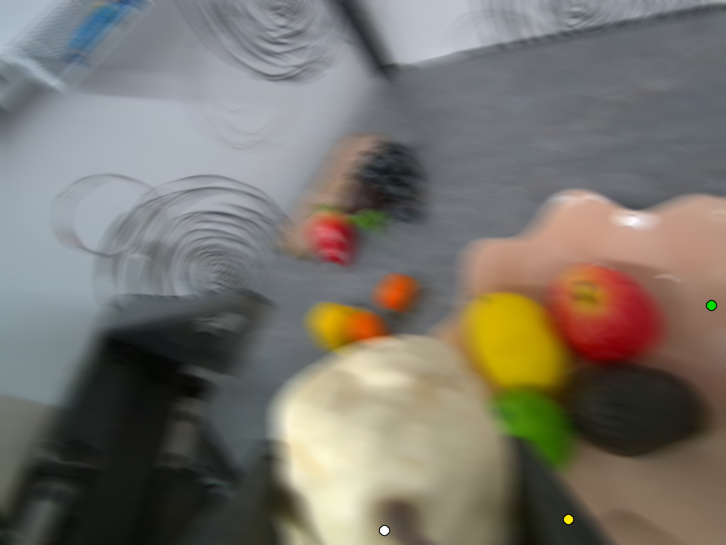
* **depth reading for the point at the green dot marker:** 0.24 meters.
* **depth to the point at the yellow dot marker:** 0.07 meters.
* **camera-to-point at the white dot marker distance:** 0.07 meters.
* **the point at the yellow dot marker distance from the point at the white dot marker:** 0.03 meters.
